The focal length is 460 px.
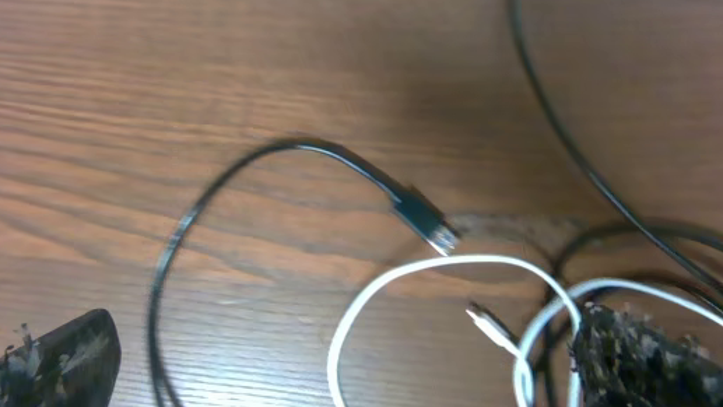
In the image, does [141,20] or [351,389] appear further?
[141,20]

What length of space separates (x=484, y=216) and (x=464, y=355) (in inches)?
3.12

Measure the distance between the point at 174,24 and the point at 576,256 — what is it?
0.283 metres

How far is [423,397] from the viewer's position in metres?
0.254

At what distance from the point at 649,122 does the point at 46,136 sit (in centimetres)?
36.7

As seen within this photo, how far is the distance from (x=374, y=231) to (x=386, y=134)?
2.29 inches

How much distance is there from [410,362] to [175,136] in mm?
193

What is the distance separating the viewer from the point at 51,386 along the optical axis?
0.074 meters

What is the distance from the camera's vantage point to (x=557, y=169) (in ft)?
0.884

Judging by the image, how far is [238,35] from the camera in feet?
0.923

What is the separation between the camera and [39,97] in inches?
10.88

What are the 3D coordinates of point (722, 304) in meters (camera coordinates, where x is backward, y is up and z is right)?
(-0.259, -0.055, 0.198)

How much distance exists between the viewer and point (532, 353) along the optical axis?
10.05 inches

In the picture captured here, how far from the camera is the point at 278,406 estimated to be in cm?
25.3

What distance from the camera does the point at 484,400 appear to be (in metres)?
0.254

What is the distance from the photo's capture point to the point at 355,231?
0.266 metres

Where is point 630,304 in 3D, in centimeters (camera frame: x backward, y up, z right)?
(-25.9, -5.6, 14.9)

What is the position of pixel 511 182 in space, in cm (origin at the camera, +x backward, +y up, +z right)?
(-26.9, 1.2, 8.7)

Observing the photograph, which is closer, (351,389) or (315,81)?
(351,389)

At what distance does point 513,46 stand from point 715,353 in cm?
20.4
